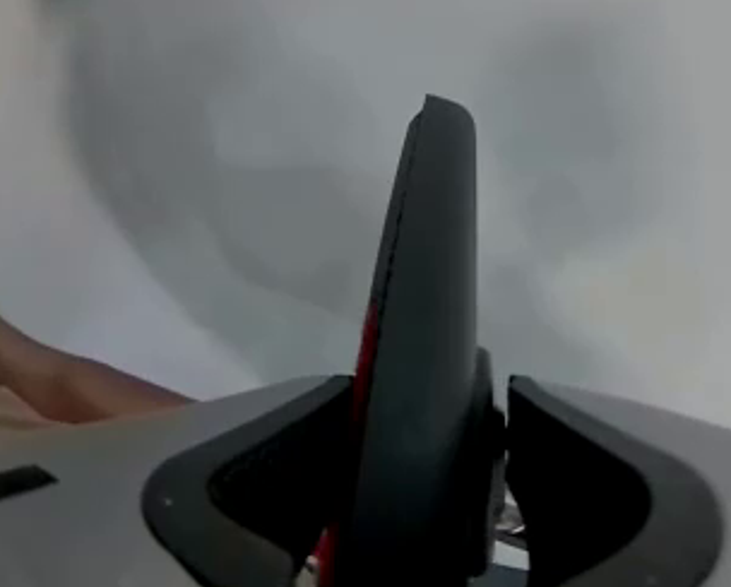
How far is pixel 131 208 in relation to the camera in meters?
0.505

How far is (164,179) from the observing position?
44.3cm

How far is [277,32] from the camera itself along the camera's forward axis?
0.916 feet

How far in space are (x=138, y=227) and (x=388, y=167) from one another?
0.419 meters

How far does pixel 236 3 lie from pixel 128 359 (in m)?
0.891

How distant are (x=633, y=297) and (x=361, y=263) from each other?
0.310 metres

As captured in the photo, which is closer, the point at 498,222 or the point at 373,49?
the point at 373,49

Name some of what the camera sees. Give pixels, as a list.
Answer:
- nozzle [424, 294]

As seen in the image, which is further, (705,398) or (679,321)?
(705,398)

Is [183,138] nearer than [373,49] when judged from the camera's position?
No

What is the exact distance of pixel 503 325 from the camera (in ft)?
1.374

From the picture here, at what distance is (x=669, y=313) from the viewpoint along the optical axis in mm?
335

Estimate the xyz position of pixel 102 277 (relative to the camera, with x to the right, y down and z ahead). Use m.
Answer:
(-0.520, -0.009, 0.671)

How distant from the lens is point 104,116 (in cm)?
41.5

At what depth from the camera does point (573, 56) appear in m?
0.212

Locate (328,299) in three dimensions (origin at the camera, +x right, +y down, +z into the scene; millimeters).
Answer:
(-48, 8, 480)

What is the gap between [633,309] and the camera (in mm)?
347
